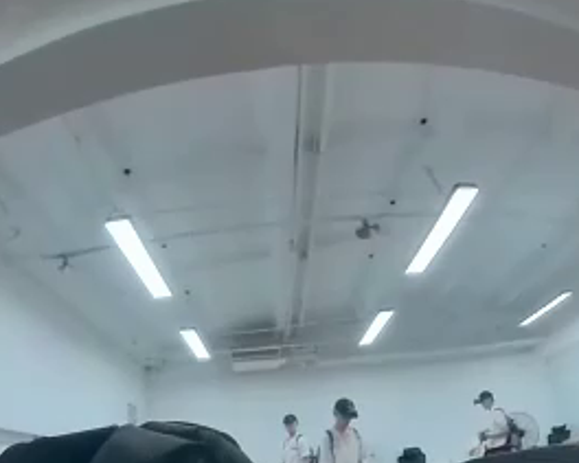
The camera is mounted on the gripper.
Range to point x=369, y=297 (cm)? About 551.4 centimeters.
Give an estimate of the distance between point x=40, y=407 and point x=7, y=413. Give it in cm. About 52.0 centimeters.
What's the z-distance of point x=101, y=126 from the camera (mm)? About 2307 millimeters.
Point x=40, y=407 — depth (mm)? About 2657 millimeters.
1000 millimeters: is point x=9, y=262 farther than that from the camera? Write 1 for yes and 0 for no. 1
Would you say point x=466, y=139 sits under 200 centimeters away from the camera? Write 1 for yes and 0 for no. 0
